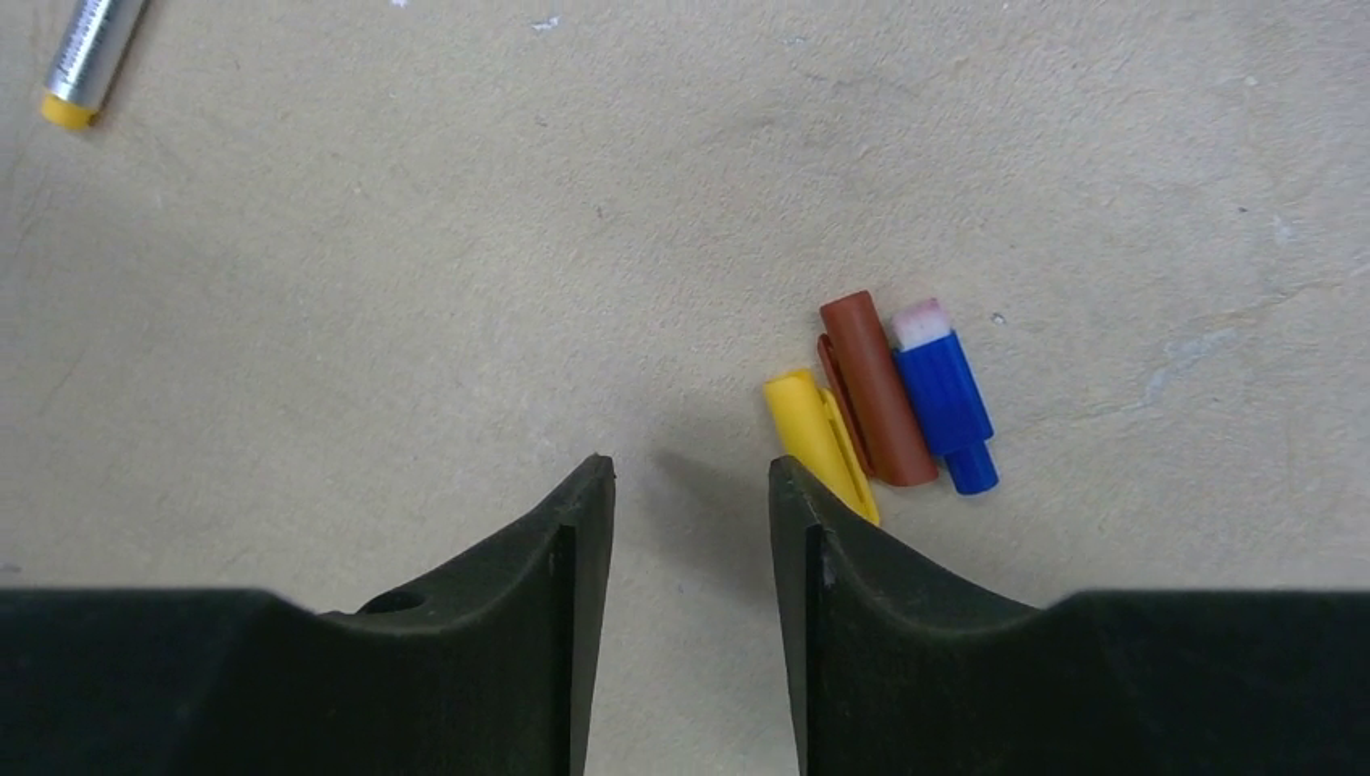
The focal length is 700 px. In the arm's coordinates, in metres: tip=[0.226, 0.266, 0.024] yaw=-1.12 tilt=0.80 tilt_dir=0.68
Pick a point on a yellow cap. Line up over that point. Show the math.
Yellow cap: at (808, 424)
Where the gripper would land: (705, 458)
Error right in the picture: about 0.024 m
Error up in the picture: about 0.011 m
Picture right, in the arm's axes = (cos(yaw), sin(yaw)) = (cos(-1.12), sin(-1.12)) = (0.436, -0.900)
Picture up, in the arm's axes = (-sin(yaw), cos(yaw)) = (0.900, 0.436)
Move = error right * picture right + error up * picture up = 0.024 * (0.436, -0.900) + 0.011 * (0.900, 0.436) = (0.020, -0.017) m
Goal = tip + move = (0.226, 0.266) + (0.020, -0.017) = (0.246, 0.249) m
Length of the move = sqrt(0.020^2 + (-0.017)^2) = 0.026 m
Lined up before the move (within 0.02 m)? 0.026 >= 0.02, so no
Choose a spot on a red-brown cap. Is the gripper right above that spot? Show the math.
Red-brown cap: at (878, 388)
Where the gripper would land: (705, 458)
Error right in the picture: about 0.038 m
Error up in the picture: about 0.018 m
Picture right, in the arm's axes = (cos(yaw), sin(yaw)) = (cos(-1.12), sin(-1.12)) = (0.436, -0.900)
Picture up, in the arm's axes = (-sin(yaw), cos(yaw)) = (0.900, 0.436)
Move = error right * picture right + error up * picture up = 0.038 * (0.436, -0.900) + 0.018 * (0.900, 0.436) = (0.033, -0.026) m
Goal = tip + move = (0.226, 0.266) + (0.033, -0.026) = (0.259, 0.240) m
Length of the move = sqrt(0.033^2 + (-0.026)^2) = 0.042 m
Lined up (within 0.02 m)? 0.042 >= 0.02, so no
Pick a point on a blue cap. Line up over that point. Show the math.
Blue cap: at (949, 404)
Where the gripper would land: (705, 458)
Error right in the picture: about 0.052 m
Error up in the picture: about 0.016 m
Picture right, in the arm's axes = (cos(yaw), sin(yaw)) = (cos(-1.12), sin(-1.12)) = (0.436, -0.900)
Picture up, in the arm's axes = (-sin(yaw), cos(yaw)) = (0.900, 0.436)
Move = error right * picture right + error up * picture up = 0.052 * (0.436, -0.900) + 0.016 * (0.900, 0.436) = (0.037, -0.040) m
Goal = tip + move = (0.226, 0.266) + (0.037, -0.040) = (0.263, 0.226) m
Length of the move = sqrt(0.037^2 + (-0.040)^2) = 0.054 m
Lined up before the move (within 0.02 m)? 0.054 >= 0.02, so no
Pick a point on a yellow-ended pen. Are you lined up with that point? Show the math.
Yellow-ended pen: at (94, 46)
Where the gripper would land: (705, 458)
Error right in the picture: about -0.153 m
Error up in the picture: about 0.101 m
Picture right, in the arm's axes = (cos(yaw), sin(yaw)) = (cos(-1.12), sin(-1.12)) = (0.436, -0.900)
Picture up, in the arm's axes = (-sin(yaw), cos(yaw)) = (0.900, 0.436)
Move = error right * picture right + error up * picture up = -0.153 * (0.436, -0.900) + 0.101 * (0.900, 0.436) = (0.024, 0.182) m
Goal = tip + move = (0.226, 0.266) + (0.024, 0.182) = (0.250, 0.448) m
Length of the move = sqrt(0.024^2 + 0.182^2) = 0.184 m
Lined up (within 0.02 m)? 0.184 >= 0.02, so no
